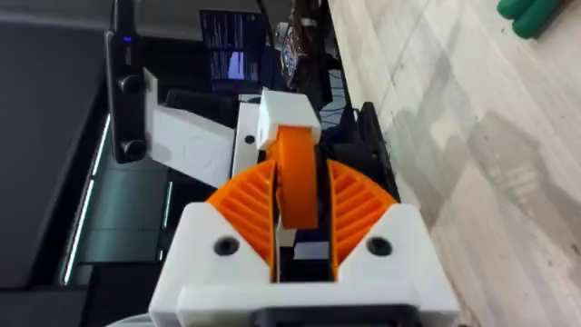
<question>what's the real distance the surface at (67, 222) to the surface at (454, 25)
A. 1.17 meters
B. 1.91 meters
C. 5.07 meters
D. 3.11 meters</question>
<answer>D</answer>
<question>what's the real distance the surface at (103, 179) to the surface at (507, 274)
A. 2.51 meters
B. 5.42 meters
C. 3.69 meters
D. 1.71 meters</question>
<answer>C</answer>
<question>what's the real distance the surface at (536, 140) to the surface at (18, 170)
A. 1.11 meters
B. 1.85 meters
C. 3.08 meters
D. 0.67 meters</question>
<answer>C</answer>
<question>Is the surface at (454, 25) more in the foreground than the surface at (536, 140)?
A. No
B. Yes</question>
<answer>A</answer>
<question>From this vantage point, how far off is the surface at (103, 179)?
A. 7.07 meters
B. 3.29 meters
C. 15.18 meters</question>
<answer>B</answer>
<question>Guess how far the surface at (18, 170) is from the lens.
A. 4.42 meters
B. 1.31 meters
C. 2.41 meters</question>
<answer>C</answer>
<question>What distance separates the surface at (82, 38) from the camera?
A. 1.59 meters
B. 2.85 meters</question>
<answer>B</answer>
